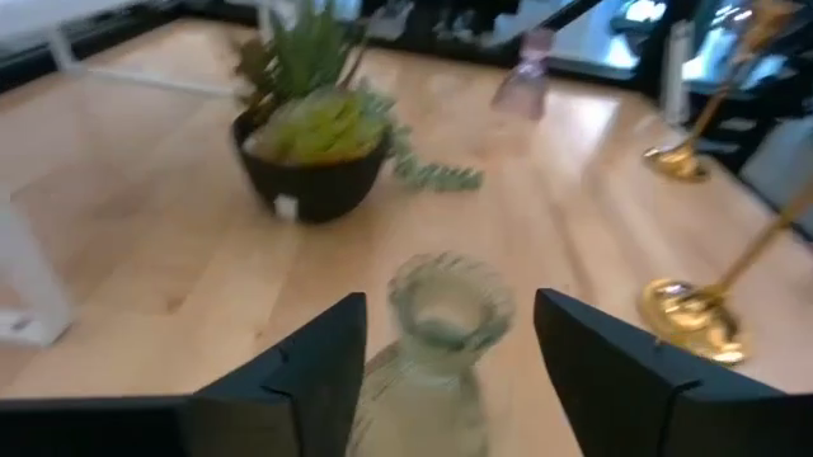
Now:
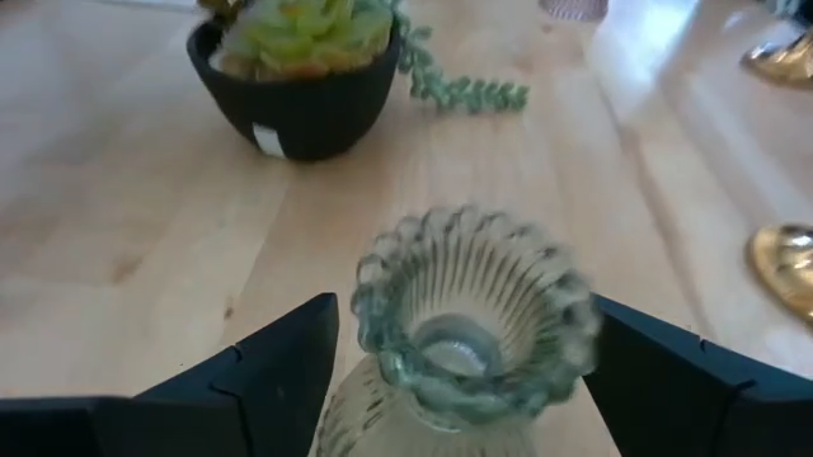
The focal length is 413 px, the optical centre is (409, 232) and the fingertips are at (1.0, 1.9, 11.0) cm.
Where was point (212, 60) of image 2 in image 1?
[246, 145]
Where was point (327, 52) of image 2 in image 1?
[339, 147]
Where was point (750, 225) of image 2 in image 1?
[640, 282]
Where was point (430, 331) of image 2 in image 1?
[425, 328]
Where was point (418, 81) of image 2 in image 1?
[399, 165]
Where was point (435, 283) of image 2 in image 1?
[428, 299]
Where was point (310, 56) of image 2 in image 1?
[326, 149]
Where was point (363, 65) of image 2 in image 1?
[363, 155]
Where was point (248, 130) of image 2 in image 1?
[271, 198]
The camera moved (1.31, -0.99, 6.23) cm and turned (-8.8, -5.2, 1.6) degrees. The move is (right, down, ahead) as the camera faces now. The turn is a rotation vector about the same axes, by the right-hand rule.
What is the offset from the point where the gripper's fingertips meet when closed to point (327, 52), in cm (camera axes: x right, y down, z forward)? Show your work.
In image 1: (339, 147)
Lens distortion: small
Without the rotation = (339, 147) rotated by (8.8, 5.2, -1.6) degrees = (372, 81)
Disparity in x = 372 − 327 = 45 px
Pixels from centre = 372 − 409 = -37 px
Depth = (focal length × move right − pixels from centre × move ahead) / disparity = (413 × 1.31 − (-37) × 6.23) / 45 = (541.03 − (-230.51)) / 45 = 771.54 / 45 = 17.1 cm
Right of the camera = (x − centre x) × depth / focal length = (327 − 409) × 17.1 / 413 = -3.4 cm
Down from the camera = (y − centre y) × depth / focal length = (52 − 232) × 17.1 / 413 = -7.5 cm
From the fingertips = (right, down, depth) − fingertips = (-3.4, -7.5, 17.1) − (1.0, 1.9, 11.0) = (-4.4, -9.4, 6.1) cm
Between the fingers? no
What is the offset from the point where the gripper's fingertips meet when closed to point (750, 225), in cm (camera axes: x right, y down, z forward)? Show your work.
In image 1: (640, 282)
Lens distortion: small
Without the rotation = (640, 282) rotated by (8.8, 5.2, -1.6) degrees = (691, 212)
Disparity in x = 691 − 750 = -59 px
Pixels from centre = 691 − 409 = 282 px
Depth = (focal length × move right − pixels from centre × move ahead) / disparity = (413 × 1.31 − 282 × 6.23) / (-59) = (541.03 − 1756.86) / (-59) = -1215.83 / (-59) = 20.6 cm
Right of the camera ≈ 17.2 cm
Down from the camera ≈ -0.4 cm
From the fingertips = (right, down, depth) − fingertips = (17.2, -0.4, 20.6) − (1.0, 1.9, 11.0) = (16.2, -2.3, 9.6) cm
Between the fingers? no
